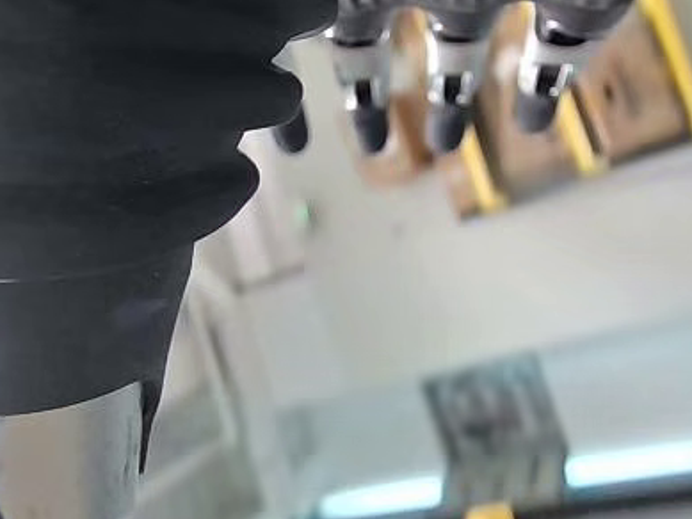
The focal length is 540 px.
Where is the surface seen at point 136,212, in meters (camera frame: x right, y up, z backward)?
(-0.023, 0.005, -0.062)

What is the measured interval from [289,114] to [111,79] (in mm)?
24

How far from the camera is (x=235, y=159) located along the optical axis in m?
0.070

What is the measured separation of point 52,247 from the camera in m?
0.057

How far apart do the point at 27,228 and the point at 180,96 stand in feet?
0.066

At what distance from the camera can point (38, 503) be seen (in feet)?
0.253

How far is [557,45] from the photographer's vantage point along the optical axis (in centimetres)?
14.3

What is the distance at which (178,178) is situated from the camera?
0.212 feet

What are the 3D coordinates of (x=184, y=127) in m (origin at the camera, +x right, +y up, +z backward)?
(-0.018, 0.015, -0.060)

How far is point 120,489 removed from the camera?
0.281 ft

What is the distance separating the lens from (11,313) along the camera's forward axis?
0.064 metres

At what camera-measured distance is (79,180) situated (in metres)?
0.057

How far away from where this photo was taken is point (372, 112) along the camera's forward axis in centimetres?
17.4

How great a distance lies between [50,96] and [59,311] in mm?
27

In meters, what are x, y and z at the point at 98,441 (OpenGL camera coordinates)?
(-0.034, -0.025, -0.079)
